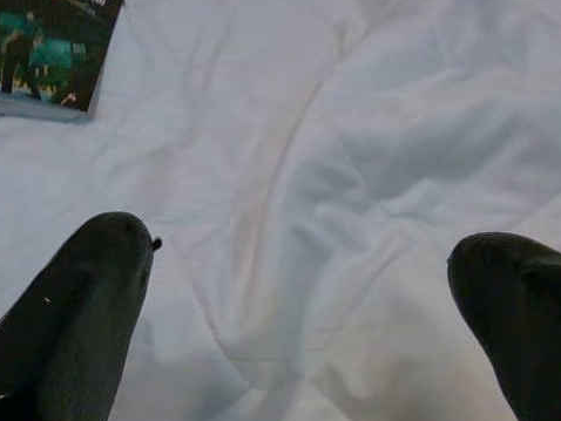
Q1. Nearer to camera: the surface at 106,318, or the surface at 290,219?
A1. That would be the surface at 106,318.

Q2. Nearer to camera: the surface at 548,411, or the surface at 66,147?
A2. That would be the surface at 548,411.

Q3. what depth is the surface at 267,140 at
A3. Roughly 26.0 centimetres from the viewpoint.

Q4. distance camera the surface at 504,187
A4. It's about 23.6 centimetres away.

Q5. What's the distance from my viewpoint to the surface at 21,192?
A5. Depth: 24.8 centimetres.

